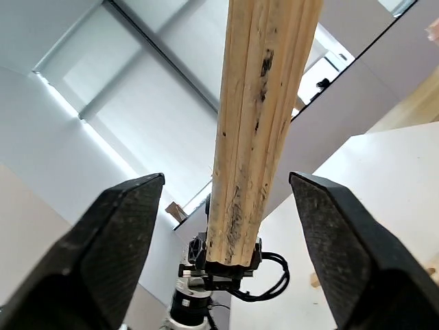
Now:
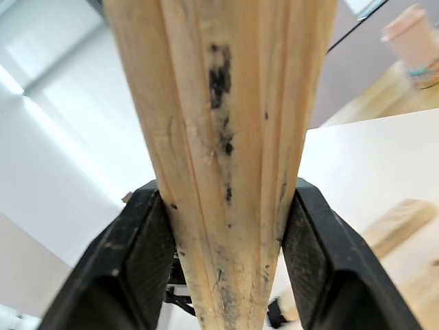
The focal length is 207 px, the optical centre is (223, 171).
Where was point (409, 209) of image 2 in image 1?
out of view
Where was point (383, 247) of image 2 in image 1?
out of view
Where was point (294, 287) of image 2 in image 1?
on the gripper
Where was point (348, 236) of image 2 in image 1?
on the gripper
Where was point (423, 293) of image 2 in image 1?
out of view
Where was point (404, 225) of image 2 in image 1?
out of view
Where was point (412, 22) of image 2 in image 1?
out of view
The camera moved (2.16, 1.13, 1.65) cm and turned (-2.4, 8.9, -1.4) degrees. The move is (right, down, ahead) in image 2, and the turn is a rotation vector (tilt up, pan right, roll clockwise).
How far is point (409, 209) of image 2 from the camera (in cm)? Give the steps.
Match in image 1: out of view, so can't triangulate
Estimated depth ≈ 25.2 cm
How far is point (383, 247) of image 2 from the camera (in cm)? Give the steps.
Match in image 1: out of view, so can't triangulate
Estimated depth ≈ 24.8 cm
